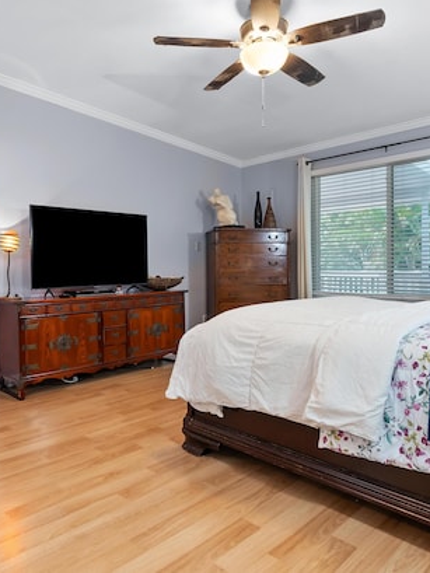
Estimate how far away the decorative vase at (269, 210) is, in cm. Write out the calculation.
Opposite edges: (269, 196), (269, 228)
Real size ≈ 39.7 cm
Size in the image = 228 - 196 = 32 px
Focal length ≈ 420 px
Depth = focal length × real size / size in the image = 420 × 39.7 / 32 = 521.1 cm
